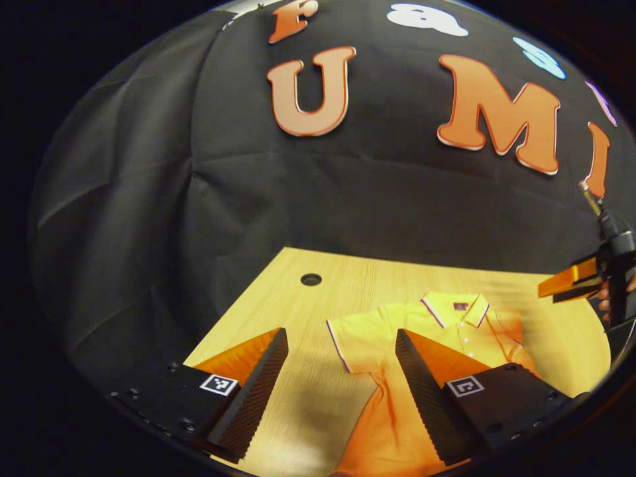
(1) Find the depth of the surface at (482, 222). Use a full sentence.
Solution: The surface at (482, 222) lies at roughly 17.7 inches from the camera.
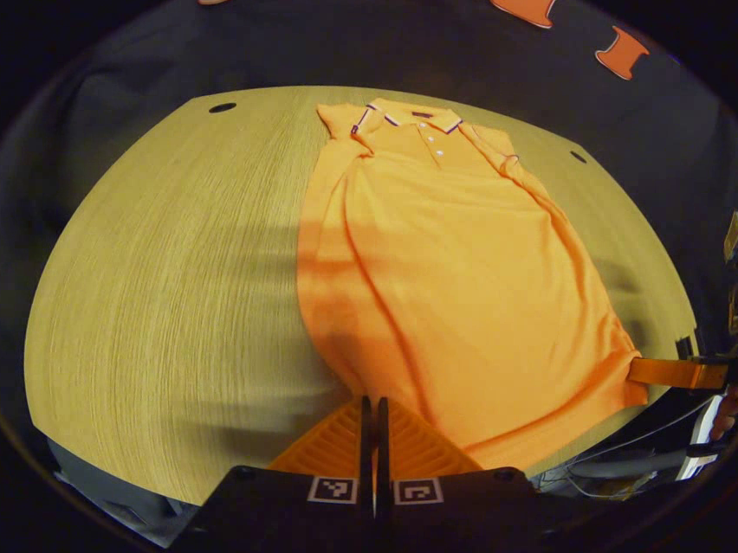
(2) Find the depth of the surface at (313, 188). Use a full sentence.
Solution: The surface at (313, 188) lies at roughly 10.0 inches from the camera.
